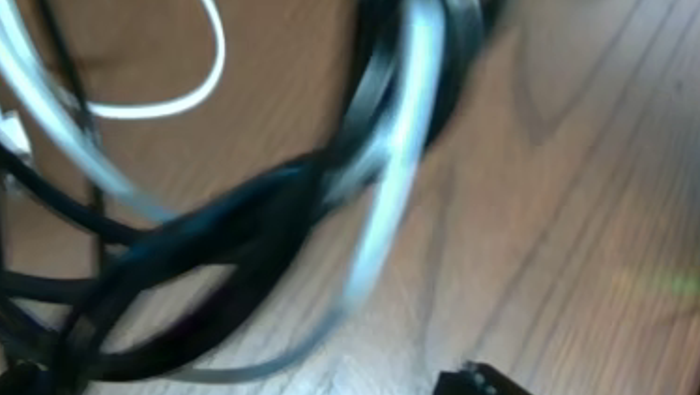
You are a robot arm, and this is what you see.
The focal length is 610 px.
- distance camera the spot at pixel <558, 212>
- around 32.1 centimetres
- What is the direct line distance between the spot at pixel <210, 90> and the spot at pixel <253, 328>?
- around 9.7 centimetres
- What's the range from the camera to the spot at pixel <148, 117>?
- around 22.6 centimetres
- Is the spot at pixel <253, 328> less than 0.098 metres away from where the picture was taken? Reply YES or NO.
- NO
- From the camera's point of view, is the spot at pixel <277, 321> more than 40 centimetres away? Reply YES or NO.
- NO
